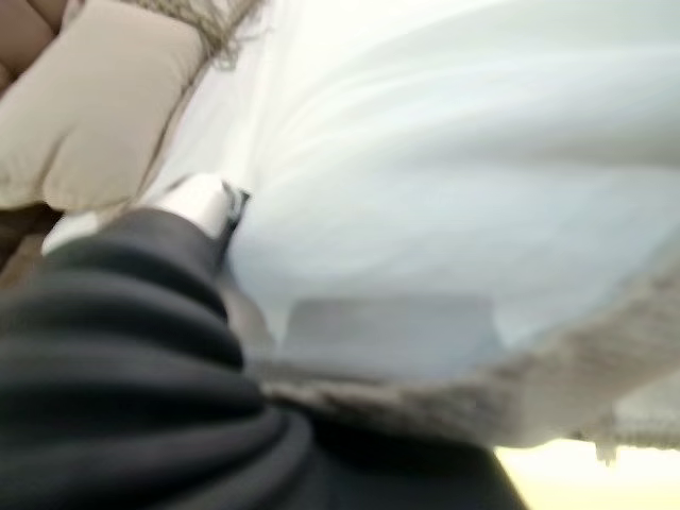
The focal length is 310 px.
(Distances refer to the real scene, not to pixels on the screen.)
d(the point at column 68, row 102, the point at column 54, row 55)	18.4 cm
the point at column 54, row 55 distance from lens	76.2 cm
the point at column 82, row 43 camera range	78.6 cm
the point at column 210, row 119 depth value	71.0 cm
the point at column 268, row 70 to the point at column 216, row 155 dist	23.8 cm
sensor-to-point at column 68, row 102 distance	69.5 cm
